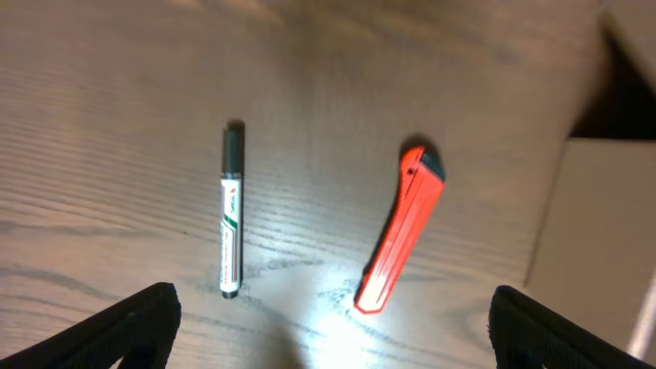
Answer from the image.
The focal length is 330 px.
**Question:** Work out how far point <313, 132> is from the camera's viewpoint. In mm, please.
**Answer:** Around 260 millimeters

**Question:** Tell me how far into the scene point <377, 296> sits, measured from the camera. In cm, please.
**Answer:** Around 27.8 centimeters

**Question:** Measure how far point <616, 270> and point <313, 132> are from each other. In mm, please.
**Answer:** Around 219 millimeters

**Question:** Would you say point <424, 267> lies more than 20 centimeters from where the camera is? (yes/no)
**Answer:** Yes

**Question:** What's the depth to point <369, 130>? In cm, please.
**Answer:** Around 26.1 centimeters

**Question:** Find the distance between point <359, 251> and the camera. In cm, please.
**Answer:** Around 28.1 centimeters

